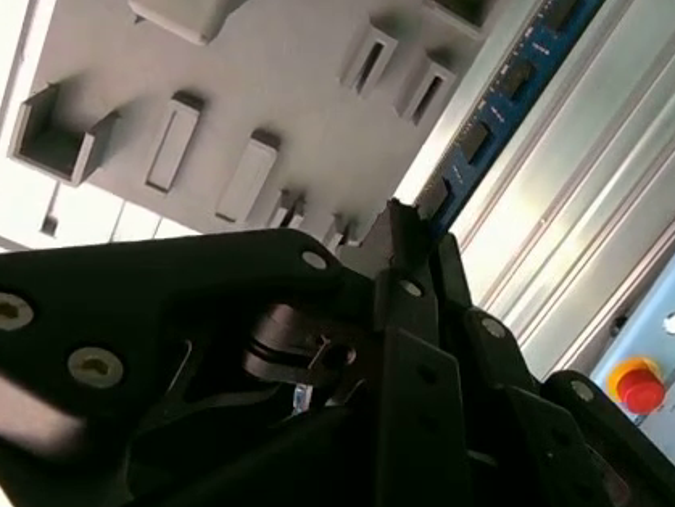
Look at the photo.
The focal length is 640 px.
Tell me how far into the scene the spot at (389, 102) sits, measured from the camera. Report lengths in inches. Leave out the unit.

14.5

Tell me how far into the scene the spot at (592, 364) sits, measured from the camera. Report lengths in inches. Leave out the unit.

17.9

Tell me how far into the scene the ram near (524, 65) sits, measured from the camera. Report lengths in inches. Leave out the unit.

6.0

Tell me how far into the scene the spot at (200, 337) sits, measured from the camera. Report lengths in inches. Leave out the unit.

4.0

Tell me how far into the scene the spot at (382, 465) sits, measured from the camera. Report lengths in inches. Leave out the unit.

2.9

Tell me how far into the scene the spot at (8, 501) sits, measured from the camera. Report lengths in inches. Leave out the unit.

2.6

